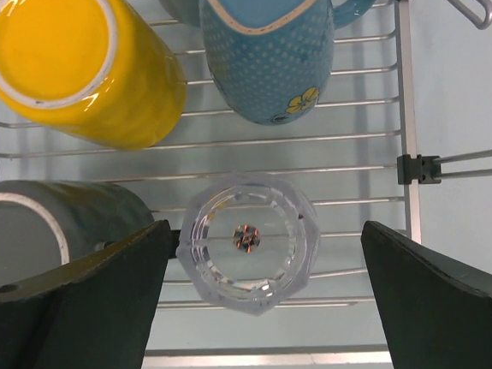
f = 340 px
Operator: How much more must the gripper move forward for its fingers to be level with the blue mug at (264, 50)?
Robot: 6.3 cm
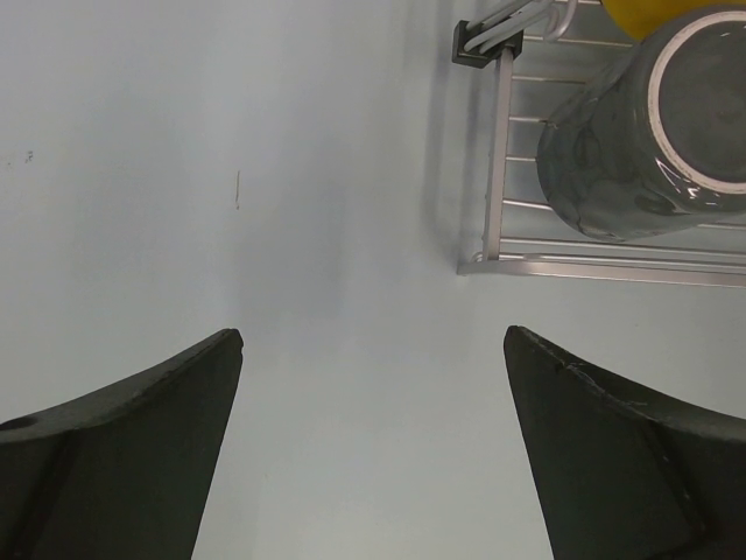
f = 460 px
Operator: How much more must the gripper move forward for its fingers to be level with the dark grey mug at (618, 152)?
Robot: 7.9 cm
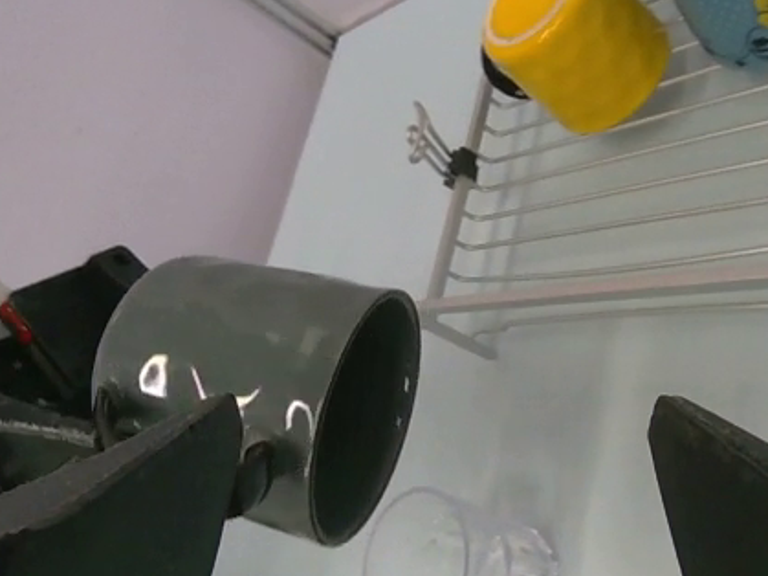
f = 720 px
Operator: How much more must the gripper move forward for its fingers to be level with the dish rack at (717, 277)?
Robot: 12.8 cm
